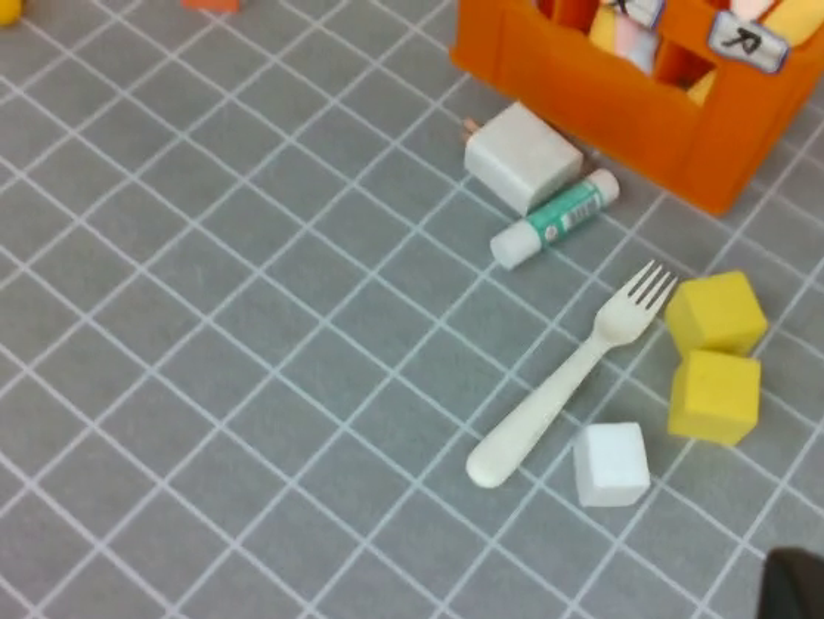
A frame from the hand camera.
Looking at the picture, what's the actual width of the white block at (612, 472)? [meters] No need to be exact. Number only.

0.04

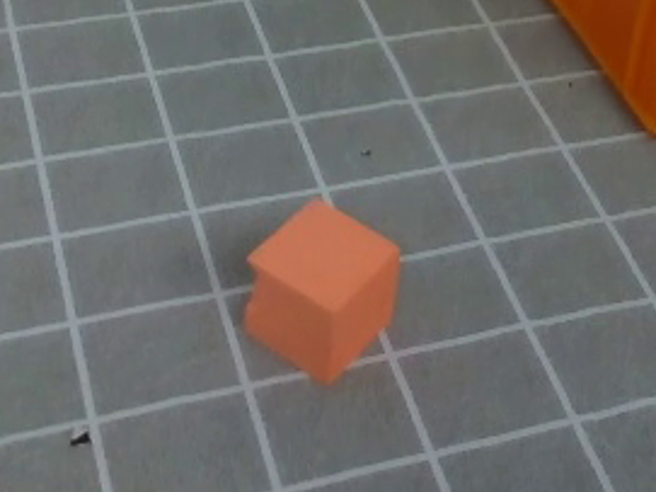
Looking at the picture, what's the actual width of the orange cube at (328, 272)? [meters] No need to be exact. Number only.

0.05

